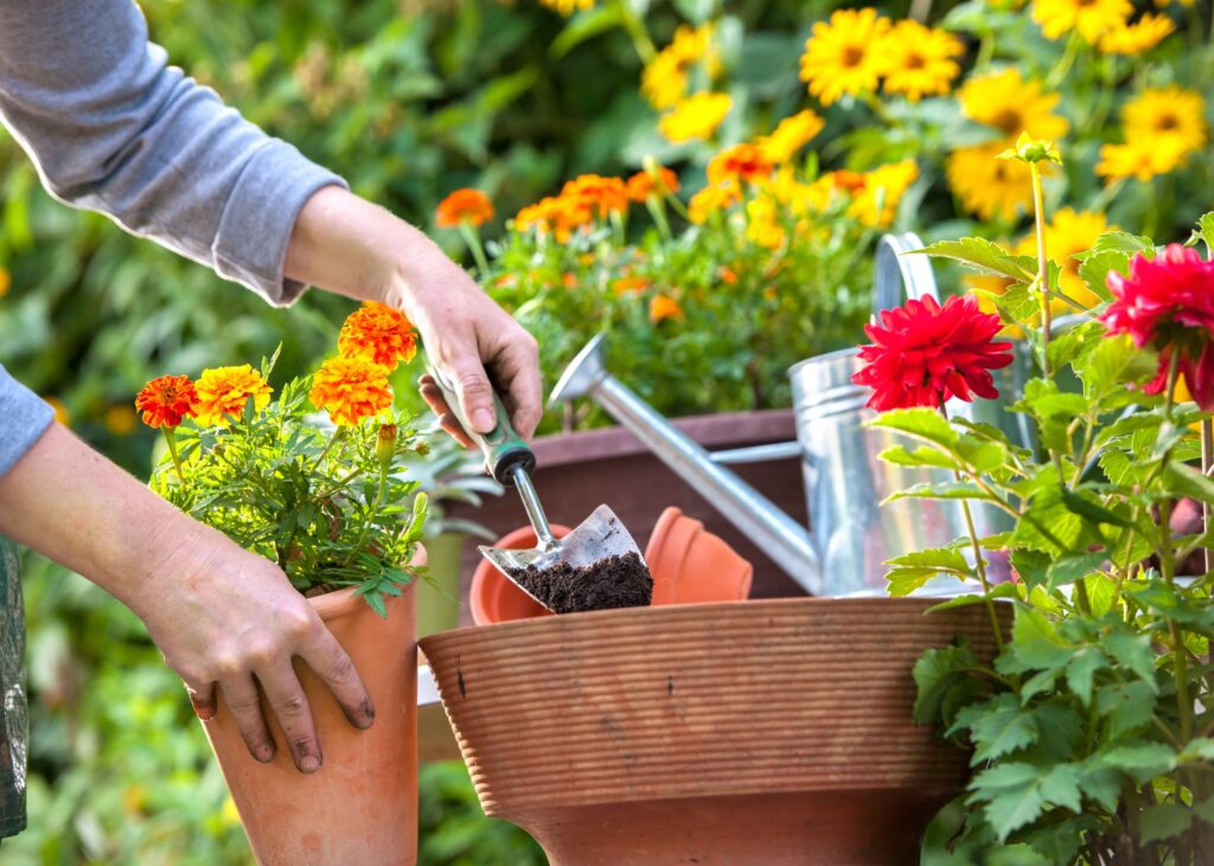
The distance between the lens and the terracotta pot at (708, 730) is 1.2 metres.
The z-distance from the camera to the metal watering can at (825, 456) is 1.7 metres.
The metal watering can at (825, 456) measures 0.3 metres across.
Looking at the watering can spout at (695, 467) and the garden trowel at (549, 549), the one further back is the watering can spout.
